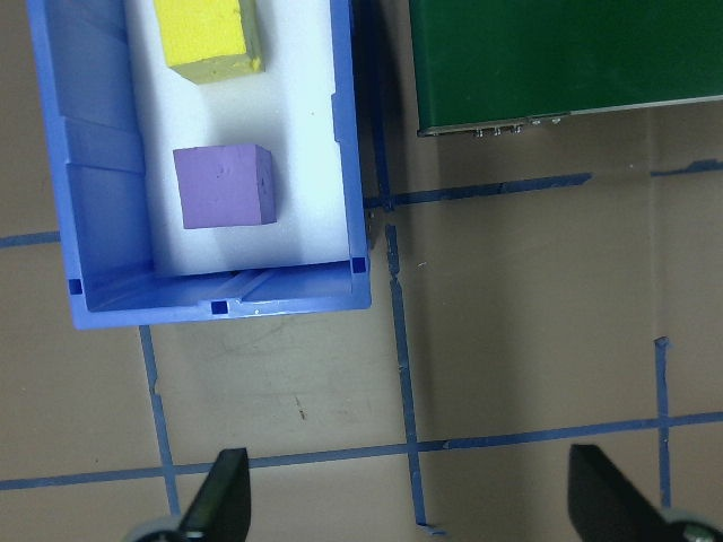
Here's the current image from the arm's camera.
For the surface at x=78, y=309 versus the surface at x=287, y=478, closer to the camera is the surface at x=78, y=309.
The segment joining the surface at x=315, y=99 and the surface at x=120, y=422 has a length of 36.4 centimetres.
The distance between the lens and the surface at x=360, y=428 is 50.9 centimetres.
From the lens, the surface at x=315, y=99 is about 43.8 centimetres away.
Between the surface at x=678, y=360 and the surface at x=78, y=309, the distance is 51.1 centimetres.
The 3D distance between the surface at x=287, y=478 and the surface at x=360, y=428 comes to 9.0 centimetres.
